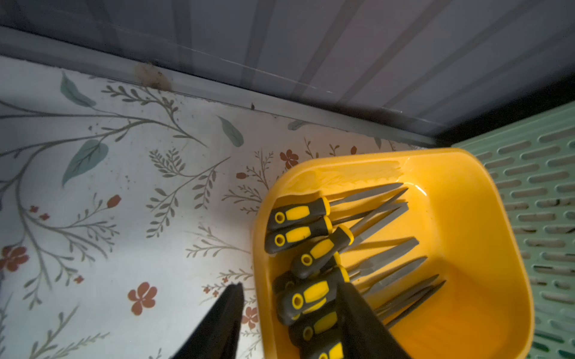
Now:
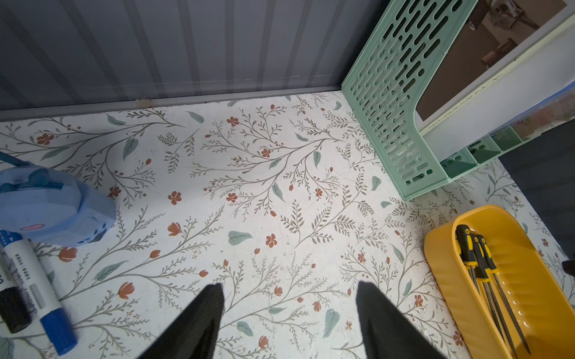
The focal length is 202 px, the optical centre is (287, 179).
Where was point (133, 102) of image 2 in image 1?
[129, 63]
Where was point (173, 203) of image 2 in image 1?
[135, 310]
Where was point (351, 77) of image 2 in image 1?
[482, 145]
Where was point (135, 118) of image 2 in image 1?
[119, 100]
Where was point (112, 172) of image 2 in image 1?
[24, 208]
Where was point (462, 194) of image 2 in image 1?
out of view
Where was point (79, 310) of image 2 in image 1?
out of view
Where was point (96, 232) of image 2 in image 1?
out of view
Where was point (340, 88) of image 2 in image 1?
[443, 147]
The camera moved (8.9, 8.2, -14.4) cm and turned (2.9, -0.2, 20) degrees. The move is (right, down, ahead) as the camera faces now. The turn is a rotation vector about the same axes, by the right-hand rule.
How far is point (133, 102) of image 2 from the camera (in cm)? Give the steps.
In image 1: (129, 63)
Lens distortion: small, but non-square pixels can throw off triangulation
Depth by eye: about 31.0 cm
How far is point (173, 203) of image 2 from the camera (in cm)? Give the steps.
In image 1: (135, 310)
Lens distortion: small, but non-square pixels can throw off triangulation
Depth by eye: about 26.7 cm
